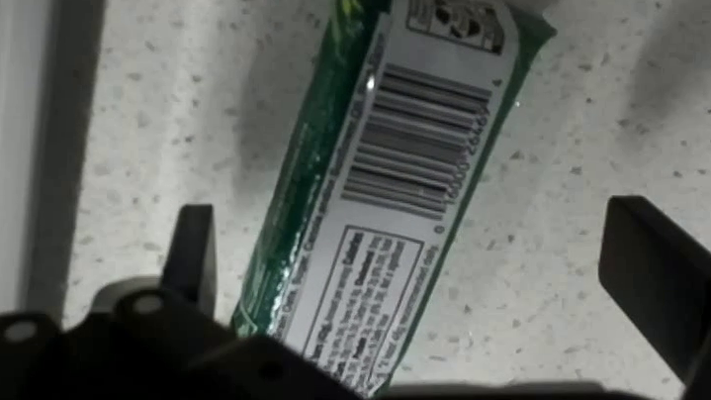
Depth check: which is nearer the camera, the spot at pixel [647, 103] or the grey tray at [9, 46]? grey tray at [9, 46]
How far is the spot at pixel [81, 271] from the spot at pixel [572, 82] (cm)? 13.1
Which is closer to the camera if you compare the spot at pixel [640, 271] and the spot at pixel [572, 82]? spot at pixel [640, 271]
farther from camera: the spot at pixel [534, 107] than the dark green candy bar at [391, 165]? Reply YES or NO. YES
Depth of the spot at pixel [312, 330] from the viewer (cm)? 17.5
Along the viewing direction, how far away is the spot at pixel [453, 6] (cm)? 15.3
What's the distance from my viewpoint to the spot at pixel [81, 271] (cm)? 17.7
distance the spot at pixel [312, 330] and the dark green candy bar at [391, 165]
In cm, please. 4.5
